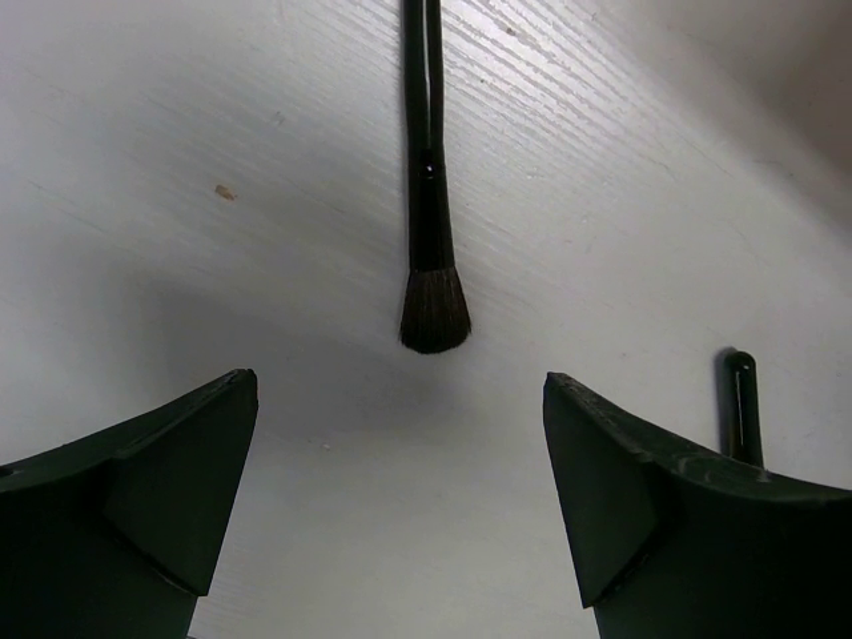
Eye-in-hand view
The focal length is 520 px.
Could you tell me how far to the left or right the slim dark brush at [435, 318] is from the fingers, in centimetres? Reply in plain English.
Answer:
The left-right offset of the slim dark brush at [435, 318] with respect to the end effector is 1.2 cm right.
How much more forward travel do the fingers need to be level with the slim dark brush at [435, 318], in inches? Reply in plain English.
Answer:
Moving straight along its axis, the tool tip reaches the level of the slim dark brush at [435, 318] after 1.4 in.
